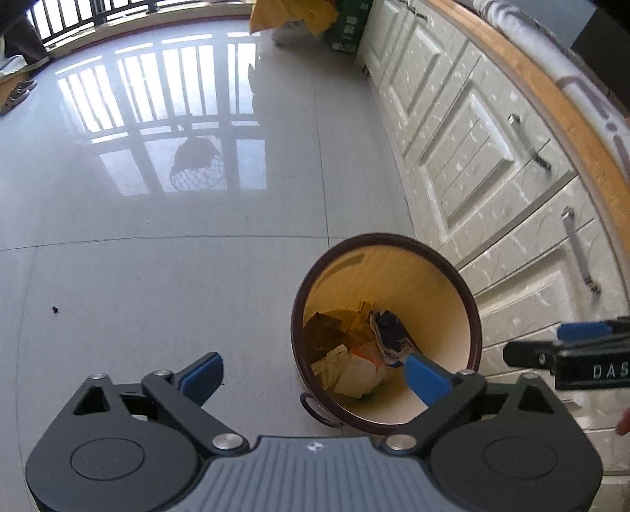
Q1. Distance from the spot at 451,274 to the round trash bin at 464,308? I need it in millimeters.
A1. 50

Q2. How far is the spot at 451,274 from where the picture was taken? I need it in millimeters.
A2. 370

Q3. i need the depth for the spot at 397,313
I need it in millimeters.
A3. 521

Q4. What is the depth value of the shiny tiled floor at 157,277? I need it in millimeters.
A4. 571

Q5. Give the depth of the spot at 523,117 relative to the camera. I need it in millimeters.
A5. 287

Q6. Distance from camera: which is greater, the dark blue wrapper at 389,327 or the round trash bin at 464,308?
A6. dark blue wrapper

